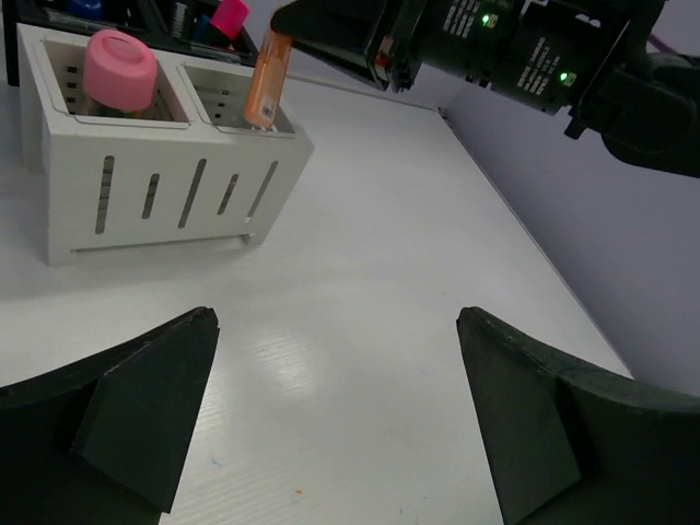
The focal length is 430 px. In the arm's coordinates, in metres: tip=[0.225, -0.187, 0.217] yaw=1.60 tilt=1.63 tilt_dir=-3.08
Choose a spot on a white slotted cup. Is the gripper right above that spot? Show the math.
White slotted cup: at (246, 188)
Where the gripper would land: (196, 482)
Gap right in the picture ≈ -0.028 m (measured in the arm's xy plane; from this camera angle, the point appears right of the landing spot)
Gap up in the picture ≈ 0.204 m
Picture right, in the arm's axes = (cos(yaw), sin(yaw)) = (cos(1.60), sin(1.60)) = (-0.029, 1.000)
Picture up, in the arm's axes = (-sin(yaw), cos(yaw)) = (-1.000, -0.029)
Move = gap right · picture right + gap up · picture up = -0.028 · (-0.029, 1.000) + 0.204 · (-1.000, -0.029) = (-0.203, -0.034) m
Goal = tip + move = (0.225, -0.187) + (-0.203, -0.034) = (0.022, -0.221) m
Length of the move = √((-0.203)² + (-0.034)²) = 0.206 m
Lined up (within 0.02 m)? 0.206 ≥ 0.02, so no
